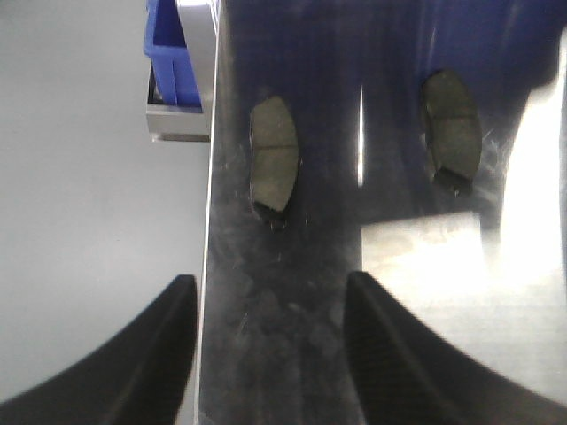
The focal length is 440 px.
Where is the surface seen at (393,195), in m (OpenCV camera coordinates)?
(0.086, 0.001, 0.311)

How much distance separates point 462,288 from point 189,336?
223 millimetres

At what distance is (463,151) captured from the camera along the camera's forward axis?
1.035ft

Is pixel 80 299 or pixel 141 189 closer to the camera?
pixel 80 299

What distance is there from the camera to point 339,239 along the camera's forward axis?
29.5cm

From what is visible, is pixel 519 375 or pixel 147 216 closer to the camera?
pixel 519 375

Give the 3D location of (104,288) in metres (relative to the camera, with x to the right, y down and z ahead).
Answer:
(-0.416, 0.235, 1.090)

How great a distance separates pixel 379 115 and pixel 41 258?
1063 millimetres

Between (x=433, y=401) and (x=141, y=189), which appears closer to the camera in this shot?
(x=433, y=401)

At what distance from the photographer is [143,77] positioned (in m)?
1.411

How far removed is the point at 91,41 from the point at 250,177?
1.414m

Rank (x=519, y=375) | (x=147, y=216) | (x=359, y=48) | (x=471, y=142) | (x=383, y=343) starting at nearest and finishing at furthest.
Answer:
(x=383, y=343), (x=519, y=375), (x=471, y=142), (x=359, y=48), (x=147, y=216)

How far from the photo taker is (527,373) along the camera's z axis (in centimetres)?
25.5

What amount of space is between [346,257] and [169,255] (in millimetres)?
902

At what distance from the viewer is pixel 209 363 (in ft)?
0.860

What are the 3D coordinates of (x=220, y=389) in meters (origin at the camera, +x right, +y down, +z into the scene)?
(-0.030, 0.114, 0.255)

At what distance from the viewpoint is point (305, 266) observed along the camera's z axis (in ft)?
0.941

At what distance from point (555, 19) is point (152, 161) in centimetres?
105.6

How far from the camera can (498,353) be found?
26.0 centimetres

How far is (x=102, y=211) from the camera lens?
1.192m

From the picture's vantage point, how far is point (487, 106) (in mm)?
347

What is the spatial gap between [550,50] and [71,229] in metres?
1.127

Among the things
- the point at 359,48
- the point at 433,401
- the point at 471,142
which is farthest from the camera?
the point at 359,48
